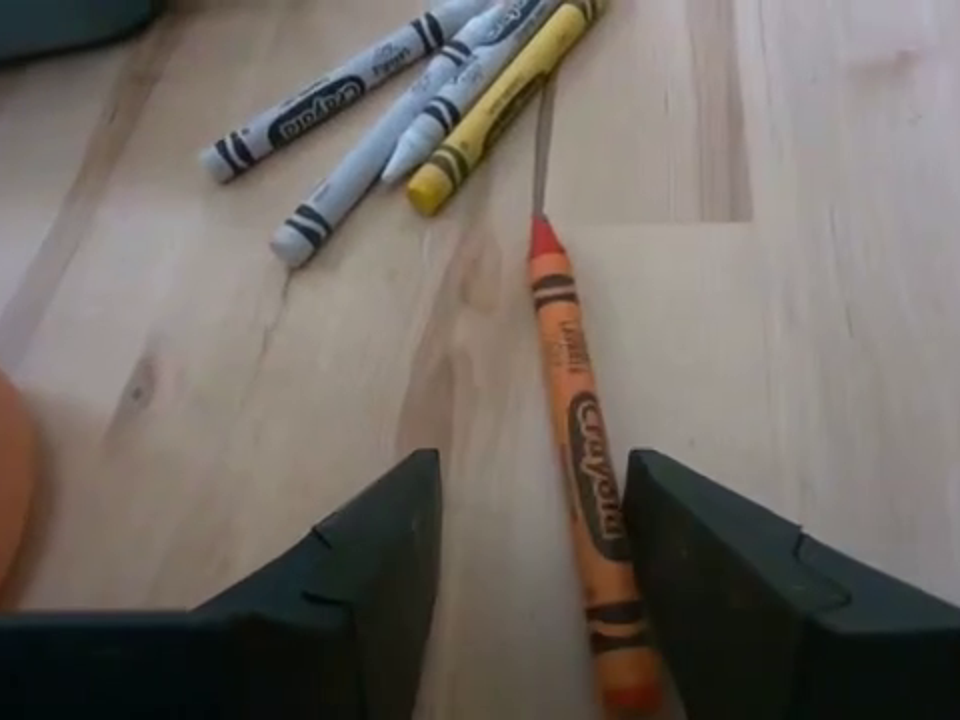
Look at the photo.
Of the two candidates, the orange wax crayon near (627, 669) and the yellow crayon near (445, 171), the one nearest the TCP is the orange wax crayon.
